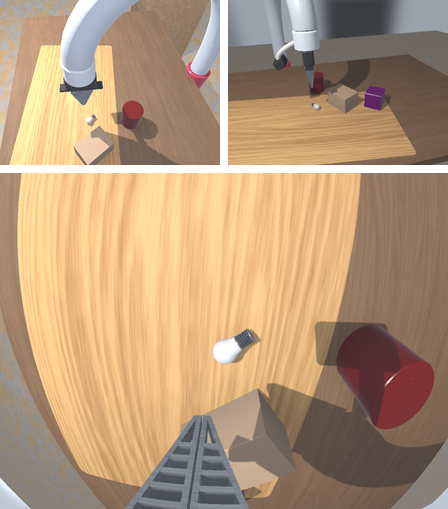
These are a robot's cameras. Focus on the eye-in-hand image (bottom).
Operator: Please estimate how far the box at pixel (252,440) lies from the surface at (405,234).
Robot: Estimated: 21.7 cm.
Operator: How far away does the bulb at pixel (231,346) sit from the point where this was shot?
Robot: The bulb at pixel (231,346) sits about 17.4 cm away.
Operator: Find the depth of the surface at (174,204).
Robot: The depth is 14.6 cm.
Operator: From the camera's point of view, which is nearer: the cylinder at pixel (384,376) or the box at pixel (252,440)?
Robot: Pretty sure it's the cylinder.
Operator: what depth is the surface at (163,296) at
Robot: Around 17.5 cm.
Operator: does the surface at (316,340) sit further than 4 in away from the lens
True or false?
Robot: true
